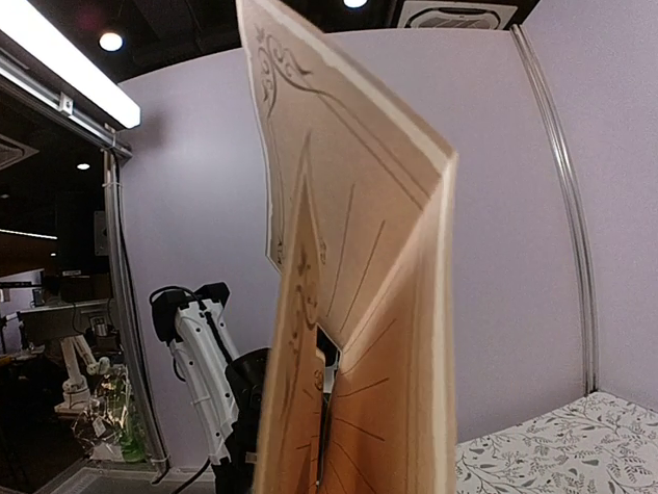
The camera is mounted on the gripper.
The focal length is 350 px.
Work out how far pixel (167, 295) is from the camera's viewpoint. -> 438 mm
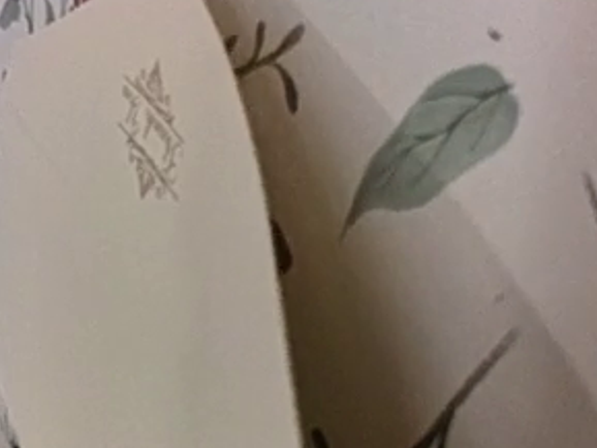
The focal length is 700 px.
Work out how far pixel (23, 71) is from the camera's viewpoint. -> 187 mm
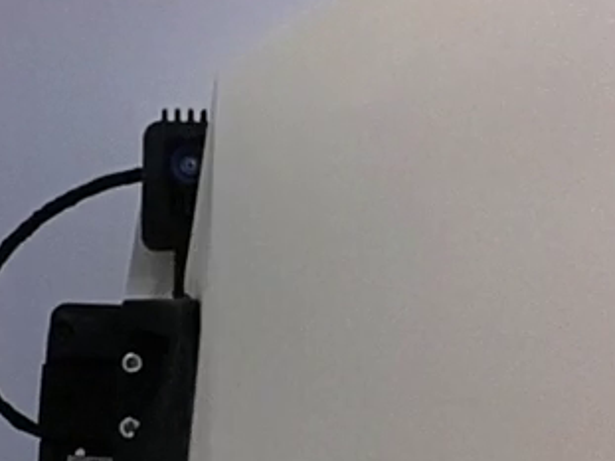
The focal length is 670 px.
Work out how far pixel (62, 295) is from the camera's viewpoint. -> 776 mm
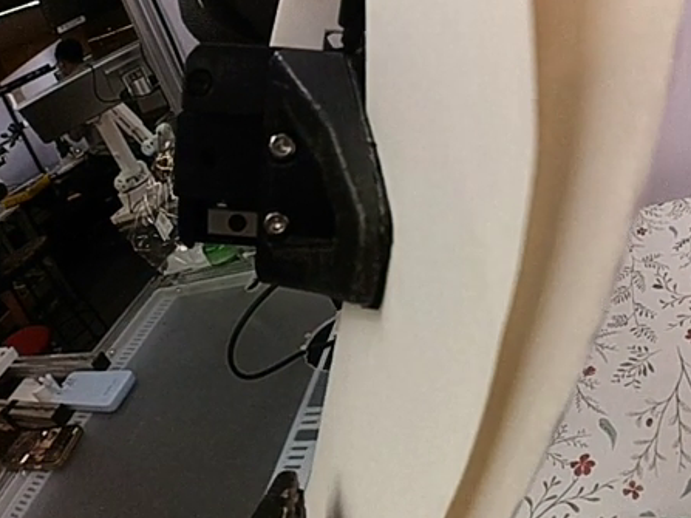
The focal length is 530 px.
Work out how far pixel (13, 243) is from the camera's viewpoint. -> 2777 mm
